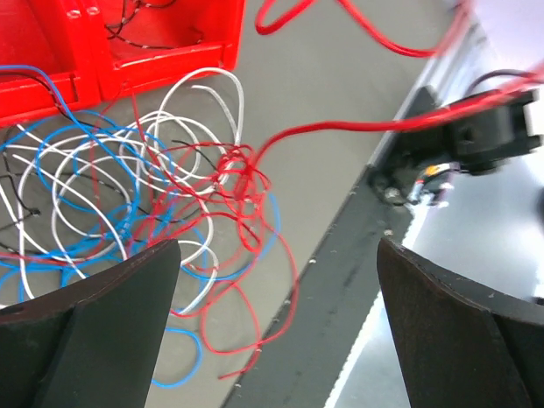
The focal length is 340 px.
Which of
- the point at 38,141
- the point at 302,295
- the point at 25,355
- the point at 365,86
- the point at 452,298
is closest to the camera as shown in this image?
the point at 25,355

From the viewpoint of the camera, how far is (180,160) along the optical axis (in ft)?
1.02

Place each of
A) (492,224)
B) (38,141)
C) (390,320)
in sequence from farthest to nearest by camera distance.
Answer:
(492,224) → (38,141) → (390,320)

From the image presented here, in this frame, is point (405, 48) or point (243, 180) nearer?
point (243, 180)

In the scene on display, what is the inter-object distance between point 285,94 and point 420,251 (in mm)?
304

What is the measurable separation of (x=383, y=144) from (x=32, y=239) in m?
0.40

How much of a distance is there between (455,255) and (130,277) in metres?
0.56

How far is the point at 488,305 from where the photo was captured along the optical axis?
0.251ft

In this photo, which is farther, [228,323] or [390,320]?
[228,323]

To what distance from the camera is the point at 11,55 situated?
0.24 m

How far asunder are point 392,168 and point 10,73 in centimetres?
41.3

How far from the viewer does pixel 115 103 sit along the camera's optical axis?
0.28 meters

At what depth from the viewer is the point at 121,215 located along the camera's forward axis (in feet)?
0.92

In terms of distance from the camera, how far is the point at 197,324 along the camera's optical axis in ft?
1.03

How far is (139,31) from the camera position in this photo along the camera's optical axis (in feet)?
0.96

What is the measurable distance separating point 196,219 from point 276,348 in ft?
0.53

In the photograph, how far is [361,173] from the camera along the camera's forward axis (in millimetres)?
440

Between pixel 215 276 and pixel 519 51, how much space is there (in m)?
0.66

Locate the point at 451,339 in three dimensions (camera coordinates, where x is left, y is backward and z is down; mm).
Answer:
(-44, -84, 33)

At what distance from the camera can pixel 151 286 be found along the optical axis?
118mm

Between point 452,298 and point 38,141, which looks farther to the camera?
point 38,141

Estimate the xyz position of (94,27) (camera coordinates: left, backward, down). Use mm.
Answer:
(110, -209, -109)

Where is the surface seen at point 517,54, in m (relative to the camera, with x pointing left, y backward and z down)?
(-0.441, -0.606, -0.269)
